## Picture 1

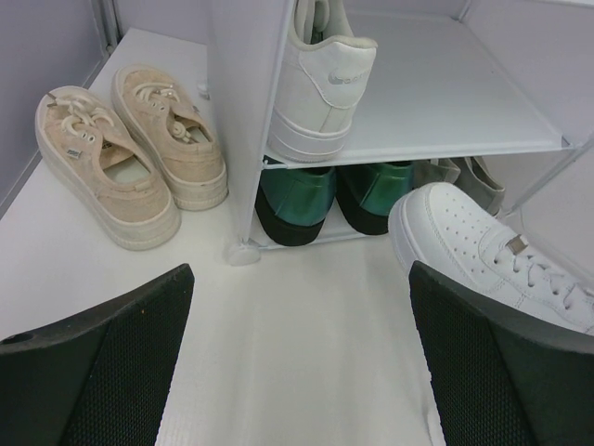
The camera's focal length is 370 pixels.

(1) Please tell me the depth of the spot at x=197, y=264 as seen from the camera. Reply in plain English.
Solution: The distance from the camera to the spot at x=197, y=264 is 41.7 centimetres.
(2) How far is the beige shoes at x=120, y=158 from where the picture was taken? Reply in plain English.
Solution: The distance between the camera and the beige shoes at x=120, y=158 comes out to 39.5 centimetres.
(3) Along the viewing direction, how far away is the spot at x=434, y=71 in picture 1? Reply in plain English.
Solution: From the lens, the spot at x=434, y=71 in picture 1 is about 47.5 centimetres away.
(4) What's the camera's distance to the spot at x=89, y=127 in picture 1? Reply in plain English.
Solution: The spot at x=89, y=127 in picture 1 is at a depth of 40.0 centimetres.
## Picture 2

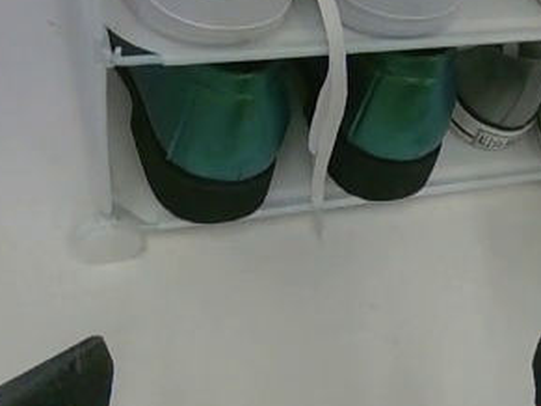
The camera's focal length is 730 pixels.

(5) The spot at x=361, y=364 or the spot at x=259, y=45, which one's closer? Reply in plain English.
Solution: The nearer to the camera, of the spot at x=259, y=45 and the spot at x=361, y=364, is the spot at x=259, y=45.
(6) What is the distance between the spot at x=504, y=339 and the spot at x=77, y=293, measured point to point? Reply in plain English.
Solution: The distance of the spot at x=504, y=339 from the spot at x=77, y=293 is about 26.0 centimetres.
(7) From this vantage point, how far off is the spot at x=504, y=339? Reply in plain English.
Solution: The camera sees the spot at x=504, y=339 at a depth of 44.5 centimetres.
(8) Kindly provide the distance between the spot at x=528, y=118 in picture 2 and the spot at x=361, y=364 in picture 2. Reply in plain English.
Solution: The direct distance between the spot at x=528, y=118 in picture 2 and the spot at x=361, y=364 in picture 2 works out to 21.1 centimetres.
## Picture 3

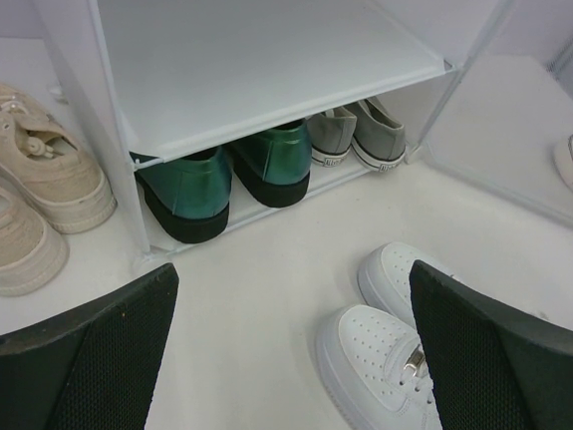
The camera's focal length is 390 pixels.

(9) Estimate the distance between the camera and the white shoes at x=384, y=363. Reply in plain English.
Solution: Measured from the camera, the white shoes at x=384, y=363 are 33.9 centimetres away.
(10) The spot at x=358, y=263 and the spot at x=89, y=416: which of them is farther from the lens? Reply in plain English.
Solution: When the spot at x=358, y=263 and the spot at x=89, y=416 are compared by camera distance, the farther is the spot at x=358, y=263.
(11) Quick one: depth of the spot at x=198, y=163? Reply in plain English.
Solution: From the viewpoint of this photo, the spot at x=198, y=163 is 36.2 centimetres away.
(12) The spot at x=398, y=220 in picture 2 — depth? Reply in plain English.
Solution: The picture puts the spot at x=398, y=220 in picture 2 at a depth of 48.3 centimetres.
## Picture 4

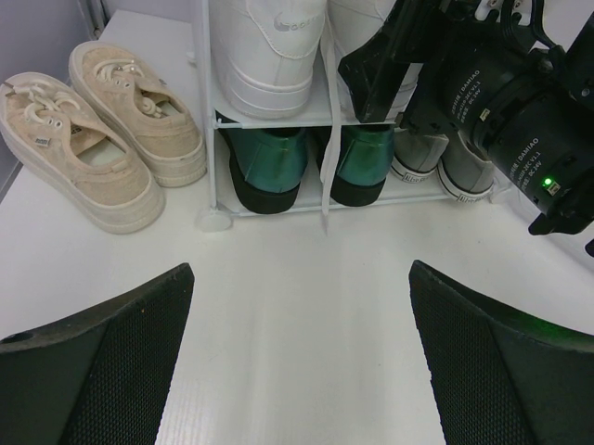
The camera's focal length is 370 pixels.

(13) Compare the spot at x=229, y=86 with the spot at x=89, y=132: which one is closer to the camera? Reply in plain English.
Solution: In the comparison between the spot at x=229, y=86 and the spot at x=89, y=132, the closer to the camera is the spot at x=229, y=86.
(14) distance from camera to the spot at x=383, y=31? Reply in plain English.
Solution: The camera is separated from the spot at x=383, y=31 by 23.8 centimetres.
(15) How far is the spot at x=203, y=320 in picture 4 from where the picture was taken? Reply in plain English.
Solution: Seen from the camera, the spot at x=203, y=320 in picture 4 lies at a depth of 36.4 centimetres.
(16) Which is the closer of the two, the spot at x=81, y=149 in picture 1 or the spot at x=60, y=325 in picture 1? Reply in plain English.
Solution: Between the spot at x=60, y=325 in picture 1 and the spot at x=81, y=149 in picture 1, the nearer to the camera turns out to be the spot at x=60, y=325 in picture 1.
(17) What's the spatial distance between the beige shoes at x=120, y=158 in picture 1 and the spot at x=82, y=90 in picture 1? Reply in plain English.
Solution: The distance of the beige shoes at x=120, y=158 in picture 1 from the spot at x=82, y=90 in picture 1 is about 13.0 centimetres.
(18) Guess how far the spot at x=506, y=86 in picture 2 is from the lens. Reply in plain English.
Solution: The camera depth at the spot at x=506, y=86 in picture 2 is 47.9 centimetres.
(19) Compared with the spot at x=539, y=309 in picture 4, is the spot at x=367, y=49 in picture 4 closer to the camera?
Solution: yes
